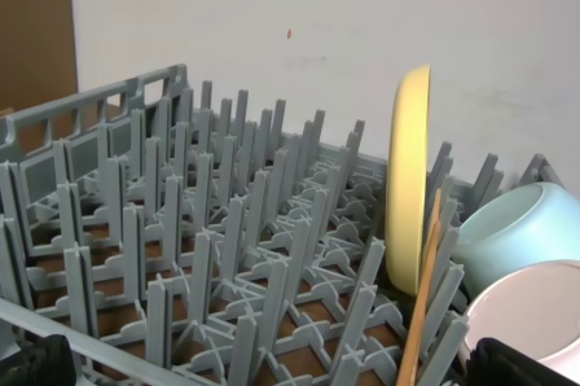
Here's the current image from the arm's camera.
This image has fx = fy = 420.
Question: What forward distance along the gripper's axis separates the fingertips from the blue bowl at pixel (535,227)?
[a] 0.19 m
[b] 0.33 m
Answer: [a]

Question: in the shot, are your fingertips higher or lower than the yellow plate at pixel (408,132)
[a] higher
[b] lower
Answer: [b]

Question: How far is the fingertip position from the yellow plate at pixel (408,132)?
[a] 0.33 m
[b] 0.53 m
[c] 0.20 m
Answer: [c]

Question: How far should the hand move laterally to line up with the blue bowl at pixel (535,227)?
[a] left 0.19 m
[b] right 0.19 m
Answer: [b]

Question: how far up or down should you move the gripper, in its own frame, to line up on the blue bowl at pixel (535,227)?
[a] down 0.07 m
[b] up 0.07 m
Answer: [a]

